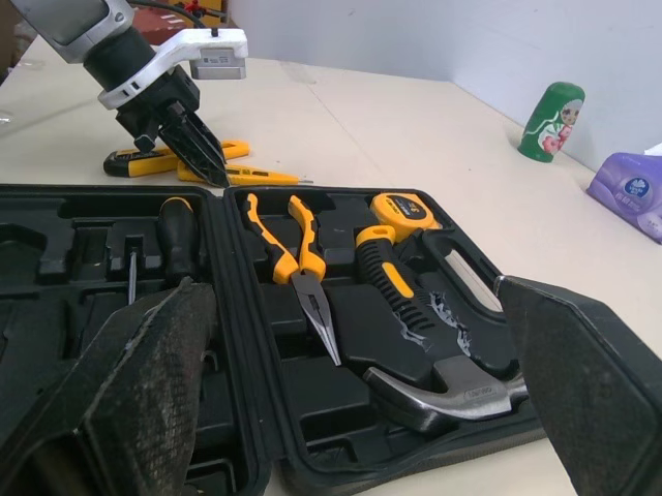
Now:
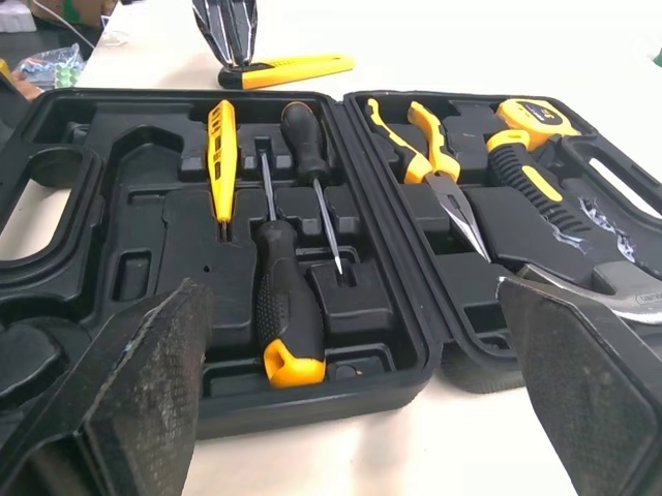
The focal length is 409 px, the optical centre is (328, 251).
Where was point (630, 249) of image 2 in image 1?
[467, 343]
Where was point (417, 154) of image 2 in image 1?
[285, 252]
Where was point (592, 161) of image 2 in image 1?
[450, 253]
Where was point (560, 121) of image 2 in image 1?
[424, 215]
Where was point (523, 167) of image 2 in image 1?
[383, 264]
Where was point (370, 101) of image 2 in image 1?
[250, 196]
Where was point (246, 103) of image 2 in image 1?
[124, 198]
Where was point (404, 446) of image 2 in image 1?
out of view
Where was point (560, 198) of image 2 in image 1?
[411, 295]
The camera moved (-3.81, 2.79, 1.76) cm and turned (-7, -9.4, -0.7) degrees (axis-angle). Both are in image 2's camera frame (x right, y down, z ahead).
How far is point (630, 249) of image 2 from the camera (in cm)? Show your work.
In image 1: (467, 343)
Lens distortion: too large to triangulate
Depth: about 20.9 cm
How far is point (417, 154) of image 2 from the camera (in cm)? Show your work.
In image 1: (285, 252)
Lens distortion: small
With the camera's turn undone = (285, 252) rotated by (7, 9.4, 0.7) degrees = (353, 202)
Shift in x = 353 - 417 = -64 px
Pixels from centre = 353 - 328 = 25 px
Depth = (focal length * move right - pixels from centre * move ahead) / shift = (409 * (-3.81) - 25 * 1.76) / (-64) = (-1558.29 - 44) / (-64) = -1602.29 / (-64) = 25.0 cm
